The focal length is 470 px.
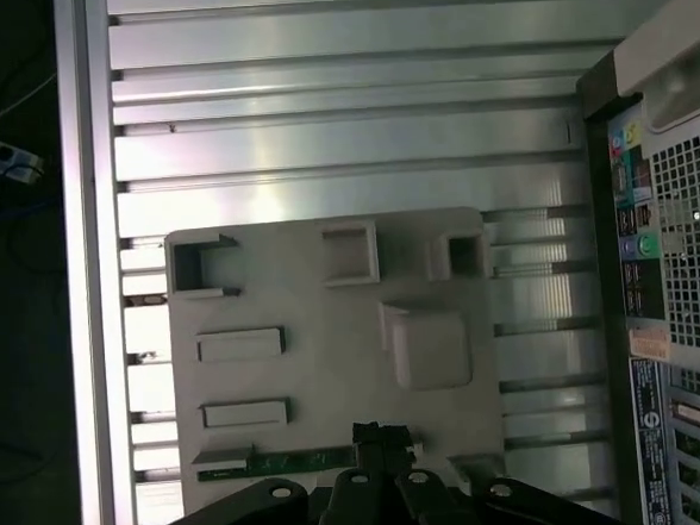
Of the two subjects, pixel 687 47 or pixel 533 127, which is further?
pixel 533 127

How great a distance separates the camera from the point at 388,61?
0.336 m

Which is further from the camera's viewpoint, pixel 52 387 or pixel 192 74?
pixel 52 387

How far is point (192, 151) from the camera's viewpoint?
1.080 ft

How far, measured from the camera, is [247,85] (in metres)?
0.332

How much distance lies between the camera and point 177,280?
0.285 metres

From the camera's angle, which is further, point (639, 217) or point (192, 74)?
point (192, 74)

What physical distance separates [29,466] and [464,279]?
1266 mm

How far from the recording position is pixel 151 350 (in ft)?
1.057

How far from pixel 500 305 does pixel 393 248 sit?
8.5 centimetres

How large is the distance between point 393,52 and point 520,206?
142 millimetres

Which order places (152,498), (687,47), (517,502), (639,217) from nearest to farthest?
1. (517,502)
2. (687,47)
3. (639,217)
4. (152,498)

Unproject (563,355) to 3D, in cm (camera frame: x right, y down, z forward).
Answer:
(14.9, 6.5, 32.7)

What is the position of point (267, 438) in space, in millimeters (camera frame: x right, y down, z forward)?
(-55, 118, 313)

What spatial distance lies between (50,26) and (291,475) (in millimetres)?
1339

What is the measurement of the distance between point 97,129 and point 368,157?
191mm

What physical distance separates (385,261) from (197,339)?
0.134 meters

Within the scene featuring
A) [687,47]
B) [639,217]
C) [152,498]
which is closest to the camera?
[687,47]

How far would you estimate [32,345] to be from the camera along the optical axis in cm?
113.0

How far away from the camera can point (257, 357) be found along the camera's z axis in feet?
1.033

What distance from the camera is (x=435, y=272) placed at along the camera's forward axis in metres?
0.305

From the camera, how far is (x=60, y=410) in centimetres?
112.7

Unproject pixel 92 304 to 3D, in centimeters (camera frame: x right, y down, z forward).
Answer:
(-17.8, 2.9, 32.4)
